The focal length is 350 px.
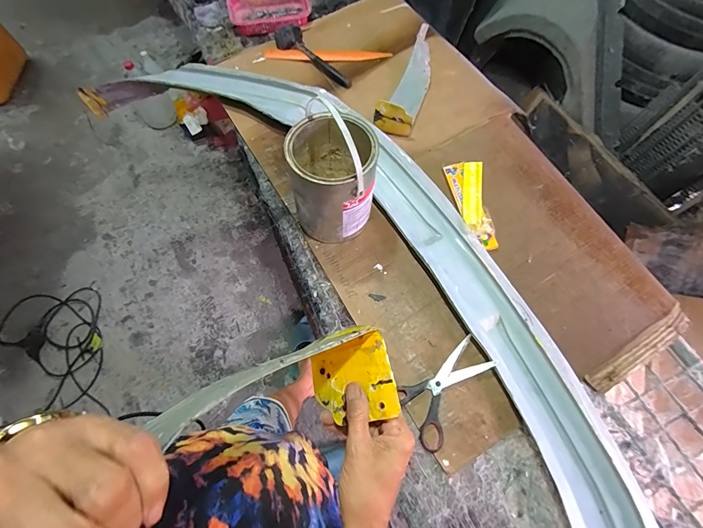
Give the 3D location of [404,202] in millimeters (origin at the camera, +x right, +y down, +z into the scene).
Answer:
(117, -136, 766)

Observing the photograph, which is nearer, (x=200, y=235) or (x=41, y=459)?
(x=41, y=459)

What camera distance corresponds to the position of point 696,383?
62.2 cm

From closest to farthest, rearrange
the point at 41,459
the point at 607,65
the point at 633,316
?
the point at 41,459
the point at 633,316
the point at 607,65

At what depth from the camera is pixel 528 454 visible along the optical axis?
0.582 meters

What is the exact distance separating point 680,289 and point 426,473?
1.361 metres

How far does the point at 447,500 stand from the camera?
55.7 centimetres

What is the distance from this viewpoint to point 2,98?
1.822 meters

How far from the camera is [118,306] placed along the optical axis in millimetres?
1441

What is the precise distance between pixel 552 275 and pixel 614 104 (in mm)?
1189

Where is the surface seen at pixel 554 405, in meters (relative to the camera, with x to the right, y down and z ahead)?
(0.349, 0.243, 0.594)

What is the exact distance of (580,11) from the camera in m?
1.378

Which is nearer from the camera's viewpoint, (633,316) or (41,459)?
(41,459)

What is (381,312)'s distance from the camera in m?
0.681

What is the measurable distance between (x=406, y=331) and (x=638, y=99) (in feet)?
5.191

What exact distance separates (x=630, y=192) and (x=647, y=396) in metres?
1.009

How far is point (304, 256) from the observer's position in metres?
0.741

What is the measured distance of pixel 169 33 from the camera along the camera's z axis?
2.048 m

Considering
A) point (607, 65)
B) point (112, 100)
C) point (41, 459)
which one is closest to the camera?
point (41, 459)

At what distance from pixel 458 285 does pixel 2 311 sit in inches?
74.95

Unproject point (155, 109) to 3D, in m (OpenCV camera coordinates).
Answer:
(-0.994, -0.786, 1.753)

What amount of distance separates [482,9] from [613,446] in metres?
2.035
